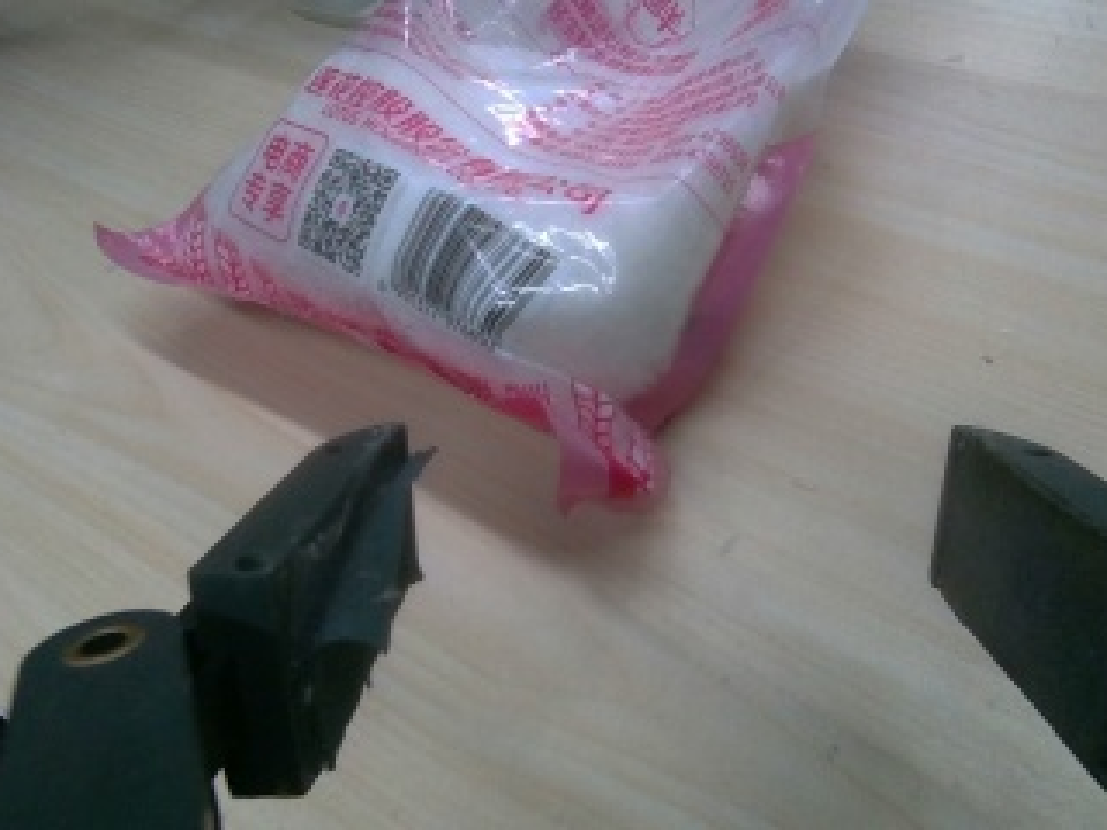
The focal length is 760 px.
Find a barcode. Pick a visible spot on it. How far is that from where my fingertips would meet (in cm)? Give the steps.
Where the fingertips would meet: pixel (663, 458), depth ~ 11.2 cm
Barcode: pixel (468, 271), depth ~ 13.4 cm
Ahead = object depth - fingertip depth = 13.4 - 11.2 = 2.2 cm
Right of the fingertips ~ -3.3 cm
Down from the fingertips ~ -3.2 cm
Straight-line distance = sqrt(ahead**2 + right**2 + down**2) = sqrt(2.2**2 + (-3.3)**2 + (-3.2)**2) = 5.1 cm
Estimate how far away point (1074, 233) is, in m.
0.181
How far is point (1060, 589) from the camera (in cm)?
7.7
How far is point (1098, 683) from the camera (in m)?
0.072
